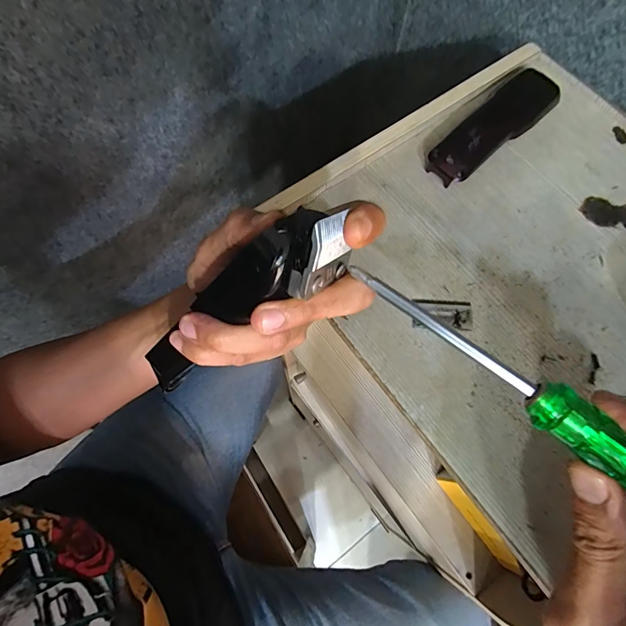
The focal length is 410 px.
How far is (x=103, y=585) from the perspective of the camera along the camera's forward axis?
0.985 ft

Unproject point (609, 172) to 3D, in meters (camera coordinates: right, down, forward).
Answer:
(0.234, -0.111, 0.326)

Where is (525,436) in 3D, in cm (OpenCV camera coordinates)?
(13.2, 7.7, 25.7)

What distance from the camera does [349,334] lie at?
281mm

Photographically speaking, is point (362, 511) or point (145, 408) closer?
point (145, 408)

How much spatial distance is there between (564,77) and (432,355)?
284 mm

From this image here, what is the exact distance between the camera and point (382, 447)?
517mm

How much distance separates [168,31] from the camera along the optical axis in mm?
391

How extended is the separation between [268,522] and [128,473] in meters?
0.224

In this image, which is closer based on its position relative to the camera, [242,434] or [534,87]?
[534,87]

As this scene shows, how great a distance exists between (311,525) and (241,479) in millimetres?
490

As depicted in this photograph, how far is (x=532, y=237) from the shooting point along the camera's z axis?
30.6 cm

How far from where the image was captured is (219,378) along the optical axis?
60.6cm

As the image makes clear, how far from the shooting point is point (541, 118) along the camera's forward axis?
33.9 cm

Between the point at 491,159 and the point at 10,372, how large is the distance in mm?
437

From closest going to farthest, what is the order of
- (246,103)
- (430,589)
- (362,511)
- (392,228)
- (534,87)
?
(392,228) < (534,87) < (246,103) < (430,589) < (362,511)

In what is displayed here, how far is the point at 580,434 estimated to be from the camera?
171 mm

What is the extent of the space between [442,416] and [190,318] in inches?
6.49

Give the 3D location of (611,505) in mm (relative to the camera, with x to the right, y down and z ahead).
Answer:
(119, 77, 165)

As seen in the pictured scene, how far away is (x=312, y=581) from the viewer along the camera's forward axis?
53.3 centimetres

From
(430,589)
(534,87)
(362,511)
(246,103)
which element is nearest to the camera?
(534,87)

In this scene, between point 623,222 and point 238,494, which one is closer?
point 623,222

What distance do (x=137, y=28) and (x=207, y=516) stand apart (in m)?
0.527
